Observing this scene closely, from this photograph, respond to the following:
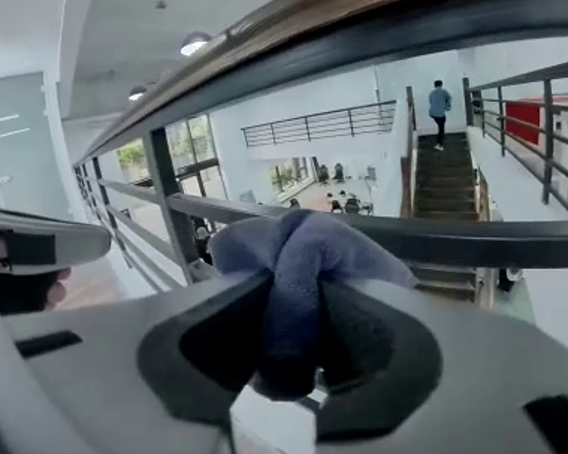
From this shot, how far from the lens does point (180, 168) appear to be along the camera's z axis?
7.49m

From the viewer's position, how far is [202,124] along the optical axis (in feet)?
25.75

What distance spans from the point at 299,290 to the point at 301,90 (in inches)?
314.67

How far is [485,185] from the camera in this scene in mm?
3118

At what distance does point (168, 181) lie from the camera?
1.609 feet

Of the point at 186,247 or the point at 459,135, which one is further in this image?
the point at 459,135

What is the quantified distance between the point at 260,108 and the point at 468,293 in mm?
8453

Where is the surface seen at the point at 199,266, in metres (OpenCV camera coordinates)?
(-0.211, 0.105, 0.571)

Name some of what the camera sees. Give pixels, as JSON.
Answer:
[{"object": "cloth", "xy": [298, 260]}]

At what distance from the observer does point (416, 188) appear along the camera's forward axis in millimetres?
4511

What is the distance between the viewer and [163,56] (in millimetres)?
4624

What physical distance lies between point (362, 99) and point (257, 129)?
438.6 cm

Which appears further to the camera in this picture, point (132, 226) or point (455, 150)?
point (455, 150)

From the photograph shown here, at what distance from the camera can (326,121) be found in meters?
6.68

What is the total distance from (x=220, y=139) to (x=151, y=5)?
19.073 ft

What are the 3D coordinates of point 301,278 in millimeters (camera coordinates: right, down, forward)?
(8, 25, 111)

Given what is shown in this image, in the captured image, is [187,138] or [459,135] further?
[187,138]

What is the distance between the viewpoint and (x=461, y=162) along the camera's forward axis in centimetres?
412.1
